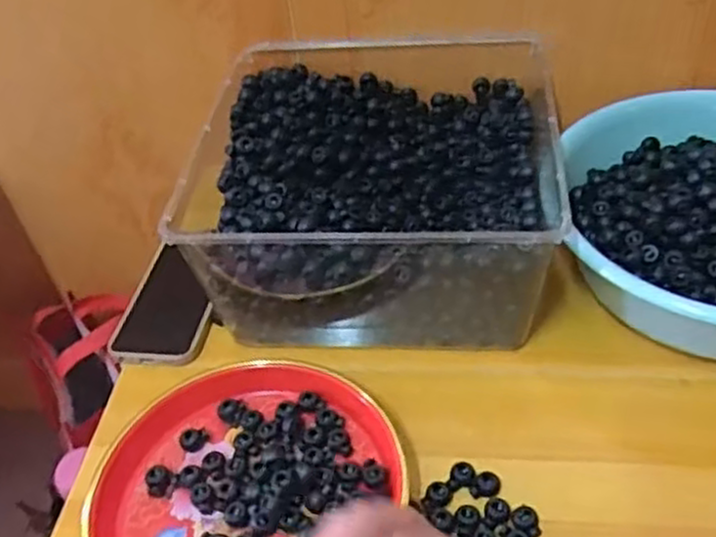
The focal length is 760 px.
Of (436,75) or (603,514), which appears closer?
(603,514)

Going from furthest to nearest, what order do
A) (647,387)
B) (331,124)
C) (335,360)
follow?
(331,124) → (335,360) → (647,387)

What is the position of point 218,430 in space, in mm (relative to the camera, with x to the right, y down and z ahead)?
(-107, 124, 583)

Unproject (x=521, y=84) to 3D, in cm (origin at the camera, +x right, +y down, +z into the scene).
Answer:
(15.1, -17.0, 69.7)

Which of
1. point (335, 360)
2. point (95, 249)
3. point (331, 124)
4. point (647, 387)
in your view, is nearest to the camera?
point (647, 387)

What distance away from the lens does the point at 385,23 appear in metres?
0.694

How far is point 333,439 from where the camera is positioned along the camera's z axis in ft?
1.847

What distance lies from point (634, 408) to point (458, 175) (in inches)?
10.24

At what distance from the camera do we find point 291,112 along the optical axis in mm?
687

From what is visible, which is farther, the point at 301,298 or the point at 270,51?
the point at 270,51

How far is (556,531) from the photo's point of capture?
1.661 feet

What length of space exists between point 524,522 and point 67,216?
0.680 m

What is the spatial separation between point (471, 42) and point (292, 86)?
0.169 meters

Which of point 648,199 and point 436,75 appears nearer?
point 648,199

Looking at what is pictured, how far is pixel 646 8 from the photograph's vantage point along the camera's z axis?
0.647m

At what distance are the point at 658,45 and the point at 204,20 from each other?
0.408 m

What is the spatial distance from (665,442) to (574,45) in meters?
0.357

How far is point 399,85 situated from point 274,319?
262 mm

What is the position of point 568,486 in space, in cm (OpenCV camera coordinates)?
(14.5, 15.0, 51.7)

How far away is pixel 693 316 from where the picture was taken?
1.831 ft

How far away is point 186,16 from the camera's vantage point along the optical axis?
2.287ft

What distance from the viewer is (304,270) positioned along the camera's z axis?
0.568 m

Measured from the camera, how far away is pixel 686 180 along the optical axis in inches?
23.23
